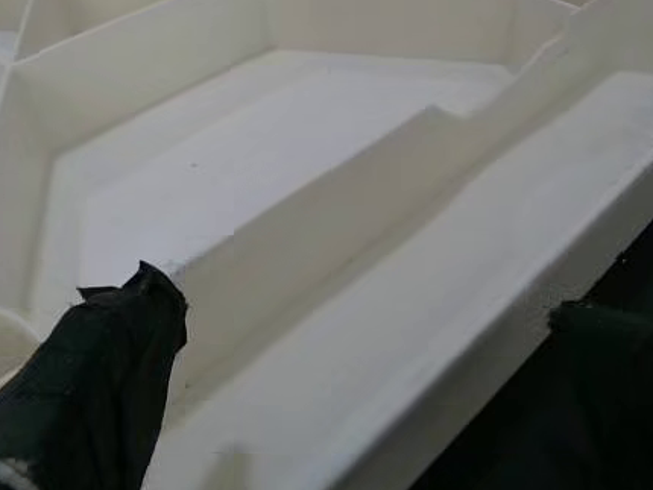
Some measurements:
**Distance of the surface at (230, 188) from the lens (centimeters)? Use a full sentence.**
The z-distance from the camera to the surface at (230, 188) is 18.7 centimeters.

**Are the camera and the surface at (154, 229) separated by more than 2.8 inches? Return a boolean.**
True

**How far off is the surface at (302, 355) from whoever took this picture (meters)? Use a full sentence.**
The range from the camera to the surface at (302, 355) is 0.137 meters.

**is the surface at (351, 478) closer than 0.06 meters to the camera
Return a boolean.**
False

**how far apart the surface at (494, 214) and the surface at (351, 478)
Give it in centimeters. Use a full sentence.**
Between the surface at (494, 214) and the surface at (351, 478), the distance is 8.8 centimeters.

